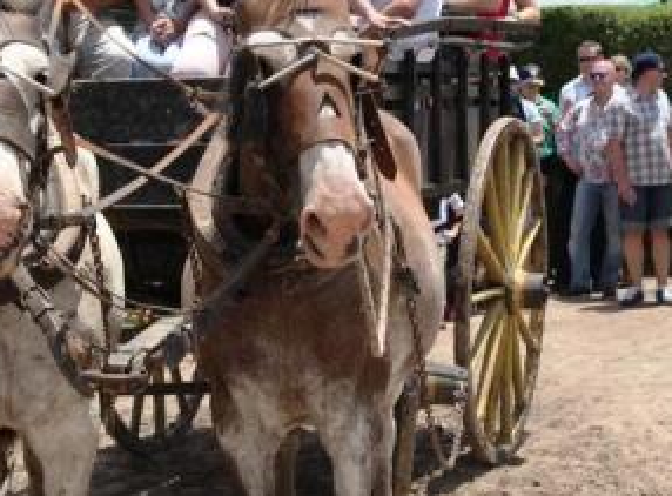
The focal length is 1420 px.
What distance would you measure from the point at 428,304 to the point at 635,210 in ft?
23.3

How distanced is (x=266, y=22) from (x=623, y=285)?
9.15 meters

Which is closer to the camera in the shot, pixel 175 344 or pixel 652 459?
pixel 175 344

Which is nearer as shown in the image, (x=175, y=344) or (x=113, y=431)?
(x=175, y=344)

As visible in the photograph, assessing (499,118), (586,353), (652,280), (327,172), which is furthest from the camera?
(652,280)

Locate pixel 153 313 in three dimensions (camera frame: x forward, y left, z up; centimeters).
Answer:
(485, 62, -22)

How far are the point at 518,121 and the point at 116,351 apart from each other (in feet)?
9.84

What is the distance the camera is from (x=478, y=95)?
6631 mm

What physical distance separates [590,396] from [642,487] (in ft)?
6.64

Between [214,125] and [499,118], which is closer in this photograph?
[214,125]

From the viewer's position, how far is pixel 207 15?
16.6ft

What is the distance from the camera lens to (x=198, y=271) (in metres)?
4.20

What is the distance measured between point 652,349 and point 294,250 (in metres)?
6.40

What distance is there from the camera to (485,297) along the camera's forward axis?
651 cm

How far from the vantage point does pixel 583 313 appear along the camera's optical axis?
1144 centimetres

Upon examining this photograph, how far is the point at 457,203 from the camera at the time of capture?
6.47 metres

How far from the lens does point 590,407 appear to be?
26.2 feet

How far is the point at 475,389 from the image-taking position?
21.2 ft

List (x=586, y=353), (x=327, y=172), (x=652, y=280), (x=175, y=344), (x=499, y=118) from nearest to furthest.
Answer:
(x=327, y=172) < (x=175, y=344) < (x=499, y=118) < (x=586, y=353) < (x=652, y=280)

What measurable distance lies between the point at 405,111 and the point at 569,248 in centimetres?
728

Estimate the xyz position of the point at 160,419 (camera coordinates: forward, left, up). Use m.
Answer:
(6.67, 0.82, -0.80)

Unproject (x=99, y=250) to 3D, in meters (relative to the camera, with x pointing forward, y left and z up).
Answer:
(4.29, 0.72, -0.01)

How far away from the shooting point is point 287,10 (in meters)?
3.77
